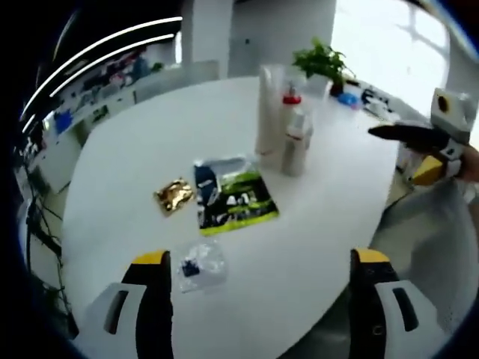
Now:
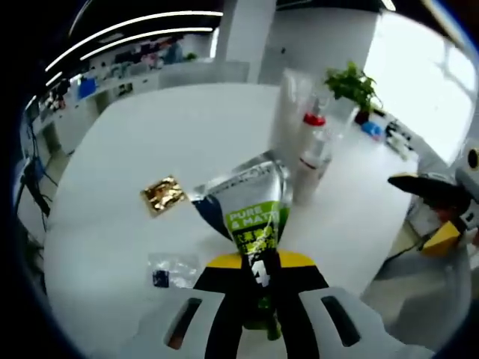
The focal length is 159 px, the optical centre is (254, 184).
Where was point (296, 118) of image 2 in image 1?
[276, 101]
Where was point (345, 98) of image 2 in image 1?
[317, 75]
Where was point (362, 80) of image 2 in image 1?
[330, 55]
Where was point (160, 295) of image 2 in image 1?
[193, 282]
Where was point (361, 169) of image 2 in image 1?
[344, 136]
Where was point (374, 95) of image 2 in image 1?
[344, 67]
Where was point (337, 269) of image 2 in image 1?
[341, 223]
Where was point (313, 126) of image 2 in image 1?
[292, 104]
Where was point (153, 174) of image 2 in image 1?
[158, 179]
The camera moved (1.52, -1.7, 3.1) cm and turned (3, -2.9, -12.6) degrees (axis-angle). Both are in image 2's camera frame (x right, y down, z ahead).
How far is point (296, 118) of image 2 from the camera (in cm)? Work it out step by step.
In image 1: (276, 101)
Lens distortion: too large to triangulate
Depth ≈ 18.9 cm
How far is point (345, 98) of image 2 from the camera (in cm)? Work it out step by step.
In image 1: (317, 75)
Lens distortion: too large to triangulate
Depth ≈ 71.6 cm
